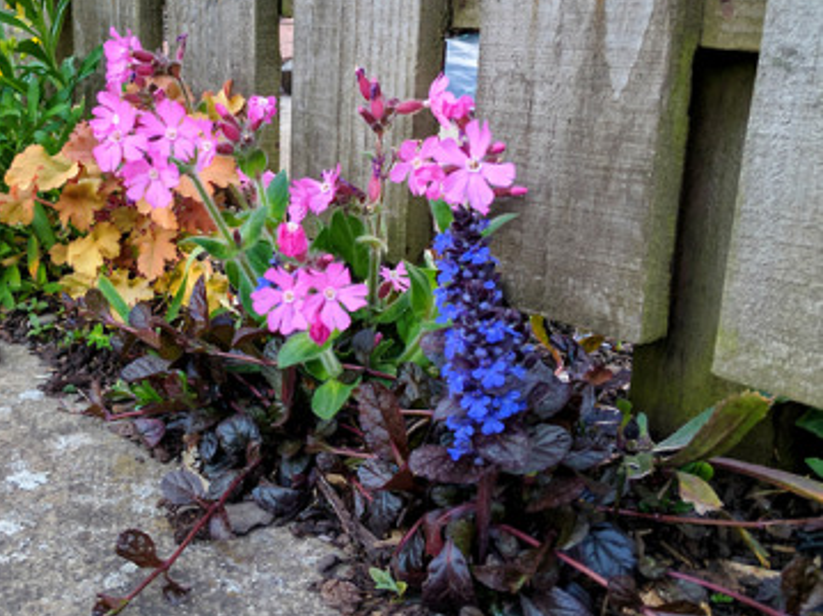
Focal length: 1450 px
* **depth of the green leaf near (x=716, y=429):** 70.0 cm
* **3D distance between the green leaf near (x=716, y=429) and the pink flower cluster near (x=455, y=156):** 18.2 cm
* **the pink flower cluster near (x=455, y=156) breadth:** 6.4 cm
